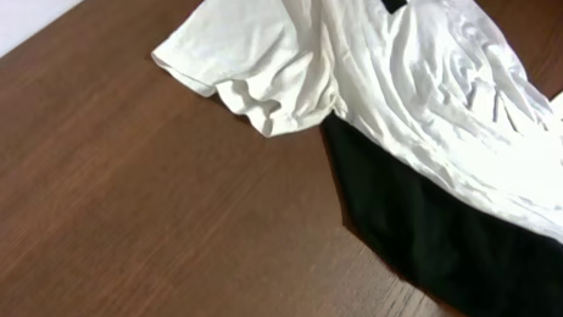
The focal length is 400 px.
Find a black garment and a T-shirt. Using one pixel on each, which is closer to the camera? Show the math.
Black garment: pixel (499, 271), depth: about 33.9 cm
T-shirt: pixel (407, 65), depth: about 39.3 cm
Compare the depths: 33.9 < 39.3
Answer: black garment
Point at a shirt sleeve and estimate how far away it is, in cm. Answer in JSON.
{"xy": [247, 53], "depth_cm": 39.1}
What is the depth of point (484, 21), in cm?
46.0
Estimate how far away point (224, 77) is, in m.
0.376
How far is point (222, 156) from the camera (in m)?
0.352
